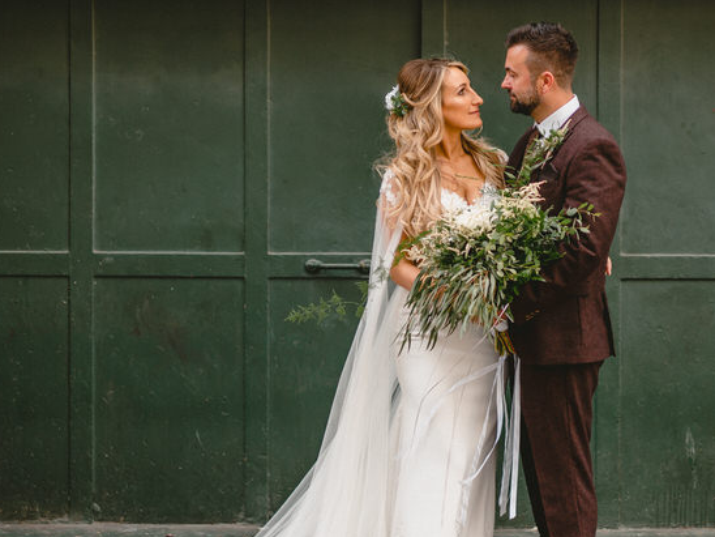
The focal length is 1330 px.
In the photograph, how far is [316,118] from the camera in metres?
6.07

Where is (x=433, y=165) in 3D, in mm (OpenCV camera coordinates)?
(291, -393, 5072)

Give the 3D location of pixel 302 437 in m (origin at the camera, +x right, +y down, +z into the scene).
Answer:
(-0.25, 0.77, 6.13)

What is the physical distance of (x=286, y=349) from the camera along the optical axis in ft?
20.1

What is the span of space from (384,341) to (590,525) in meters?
1.06

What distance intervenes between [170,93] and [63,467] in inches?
70.4

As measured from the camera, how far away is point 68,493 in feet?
20.4

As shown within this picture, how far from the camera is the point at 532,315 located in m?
4.93

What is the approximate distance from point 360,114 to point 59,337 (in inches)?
67.8

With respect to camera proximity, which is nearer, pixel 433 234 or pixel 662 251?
pixel 433 234

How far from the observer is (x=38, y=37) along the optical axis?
615cm

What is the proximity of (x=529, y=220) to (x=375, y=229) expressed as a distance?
105 centimetres

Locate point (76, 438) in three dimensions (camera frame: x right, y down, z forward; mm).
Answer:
(-1294, 781, 6201)

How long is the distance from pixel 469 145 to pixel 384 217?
1.66 ft

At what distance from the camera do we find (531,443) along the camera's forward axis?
16.5 ft

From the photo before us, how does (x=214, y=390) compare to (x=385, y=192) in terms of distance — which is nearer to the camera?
(x=385, y=192)

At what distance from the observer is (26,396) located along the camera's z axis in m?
6.22

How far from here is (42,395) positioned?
20.4 ft

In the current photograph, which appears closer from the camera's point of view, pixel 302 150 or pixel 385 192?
pixel 385 192

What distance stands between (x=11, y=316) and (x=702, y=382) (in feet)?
10.4

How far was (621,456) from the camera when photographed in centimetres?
603
